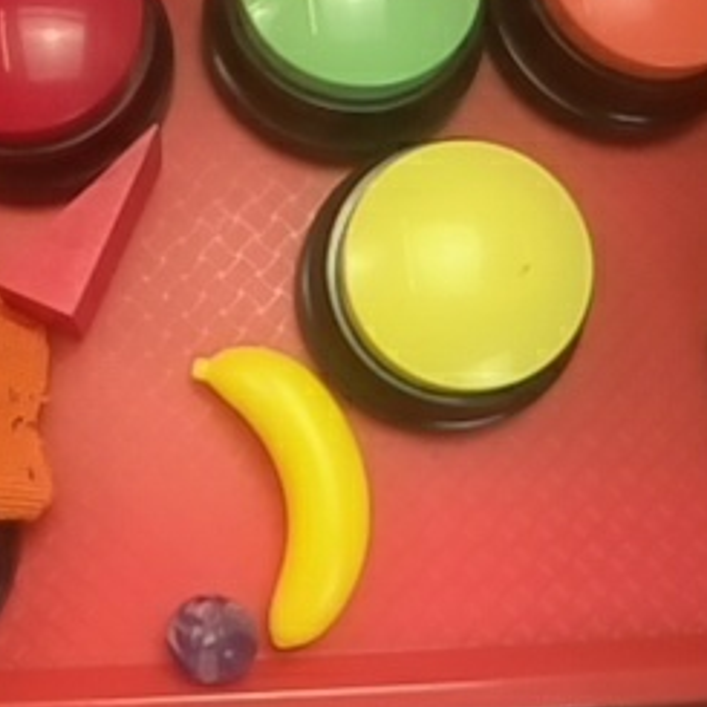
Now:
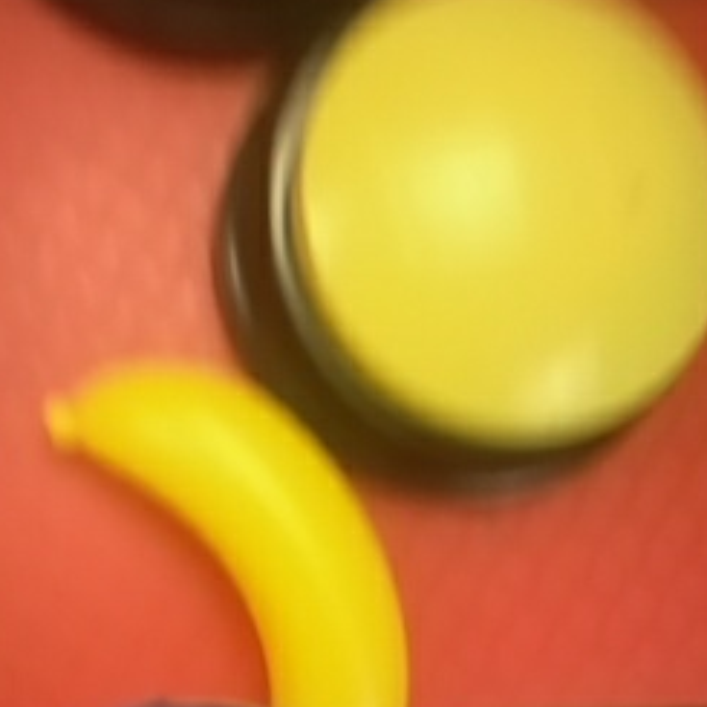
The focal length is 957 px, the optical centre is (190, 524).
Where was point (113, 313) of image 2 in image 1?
[233, 293]
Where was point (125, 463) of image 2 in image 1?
[224, 374]
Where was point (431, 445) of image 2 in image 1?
[397, 392]
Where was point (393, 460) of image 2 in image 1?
[378, 400]
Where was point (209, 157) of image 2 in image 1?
[304, 213]
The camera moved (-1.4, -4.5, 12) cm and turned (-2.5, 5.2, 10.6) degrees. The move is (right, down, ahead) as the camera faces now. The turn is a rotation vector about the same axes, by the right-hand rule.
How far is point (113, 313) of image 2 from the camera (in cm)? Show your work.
In image 1: (233, 293)
Lens distortion: small
Corrected for the turn = (233, 293) rotated by (2.5, -5.2, -10.6) degrees = (99, 252)
Shift in y = 252 - 313 = -61 px
Pixels from centre = 252 - 524 = -272 px
Depth = (focal length * move down - pixels from centre * move ahead) / shift = (957 * (-4.5) - (-272) * 12) / (-61) = (-4306.5 - (-3264)) / (-61) = -1042.5 / (-61) = 17.1 cm
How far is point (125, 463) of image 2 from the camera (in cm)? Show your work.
In image 1: (224, 374)
Lens distortion: small
Corrected for the turn = (224, 374) rotated by (2.5, -5.2, -10.6) degrees = (105, 335)
Shift in y = 335 - 463 = -128 px
Pixels from centre = 335 - 524 = -189 px
Depth = (focal length * move down - pixels from centre * move ahead) / shift = (957 * (-4.5) - (-189) * 12) / (-128) = (-4306.5 - (-2268)) / (-128) = -2038.5 / (-128) = 15.9 cm
